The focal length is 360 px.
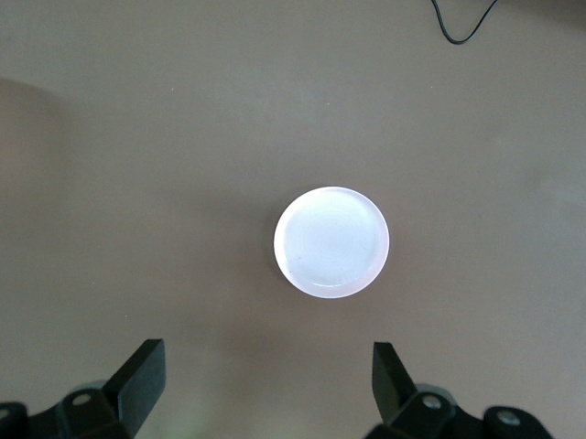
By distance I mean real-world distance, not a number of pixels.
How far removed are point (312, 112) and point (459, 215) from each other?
0.29 m

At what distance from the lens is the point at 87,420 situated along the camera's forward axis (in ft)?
0.32

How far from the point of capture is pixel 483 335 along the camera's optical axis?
24.49 inches

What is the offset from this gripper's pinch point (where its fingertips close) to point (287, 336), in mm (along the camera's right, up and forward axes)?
(-2, -143, 458)

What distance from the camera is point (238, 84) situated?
1.782 ft

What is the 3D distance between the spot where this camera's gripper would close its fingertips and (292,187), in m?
0.42

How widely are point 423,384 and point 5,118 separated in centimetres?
83.3

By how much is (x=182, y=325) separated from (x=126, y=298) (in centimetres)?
10.6

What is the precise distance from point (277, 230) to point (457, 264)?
0.31m

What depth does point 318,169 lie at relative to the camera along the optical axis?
568 millimetres

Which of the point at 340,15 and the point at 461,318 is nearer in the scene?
the point at 340,15

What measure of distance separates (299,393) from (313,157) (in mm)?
424

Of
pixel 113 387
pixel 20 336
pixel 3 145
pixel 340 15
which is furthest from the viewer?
pixel 20 336

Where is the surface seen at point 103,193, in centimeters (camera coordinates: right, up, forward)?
(-31.2, 4.5, 57.5)

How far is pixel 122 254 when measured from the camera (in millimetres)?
594

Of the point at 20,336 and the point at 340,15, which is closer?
the point at 340,15

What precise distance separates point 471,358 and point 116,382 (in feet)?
2.18

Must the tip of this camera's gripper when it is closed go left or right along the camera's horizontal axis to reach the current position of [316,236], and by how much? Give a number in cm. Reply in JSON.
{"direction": "right", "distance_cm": 4.5}

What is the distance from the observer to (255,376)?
0.64 m

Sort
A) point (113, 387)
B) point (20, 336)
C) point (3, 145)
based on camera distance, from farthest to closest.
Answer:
point (20, 336), point (3, 145), point (113, 387)

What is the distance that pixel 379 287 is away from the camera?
23.82 inches

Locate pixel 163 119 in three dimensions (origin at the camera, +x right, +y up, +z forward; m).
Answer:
(-0.207, 0.159, 0.553)

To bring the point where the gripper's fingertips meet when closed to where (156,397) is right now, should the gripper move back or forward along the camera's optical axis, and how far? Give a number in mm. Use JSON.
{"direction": "back", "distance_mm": 23}

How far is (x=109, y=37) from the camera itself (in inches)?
20.87

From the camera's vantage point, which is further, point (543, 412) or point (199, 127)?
point (543, 412)

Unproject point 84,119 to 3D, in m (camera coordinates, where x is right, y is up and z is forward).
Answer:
(-0.332, 0.160, 0.553)

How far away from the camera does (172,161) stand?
0.56 meters
